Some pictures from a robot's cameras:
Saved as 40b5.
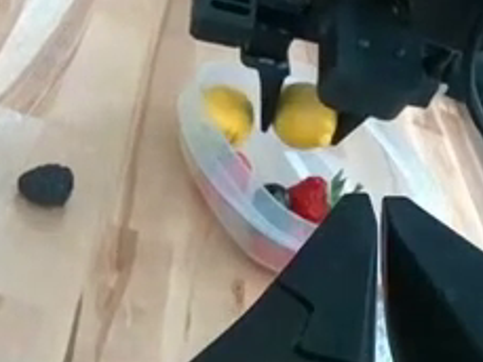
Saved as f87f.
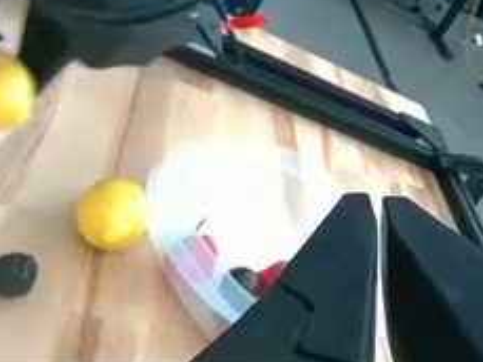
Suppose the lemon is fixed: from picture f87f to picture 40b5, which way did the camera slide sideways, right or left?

left

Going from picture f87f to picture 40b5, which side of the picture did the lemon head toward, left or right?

right

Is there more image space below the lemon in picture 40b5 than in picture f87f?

yes

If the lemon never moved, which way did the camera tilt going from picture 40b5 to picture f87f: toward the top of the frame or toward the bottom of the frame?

toward the top of the frame

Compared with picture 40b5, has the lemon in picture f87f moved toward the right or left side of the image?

left

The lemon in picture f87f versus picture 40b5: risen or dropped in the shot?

dropped

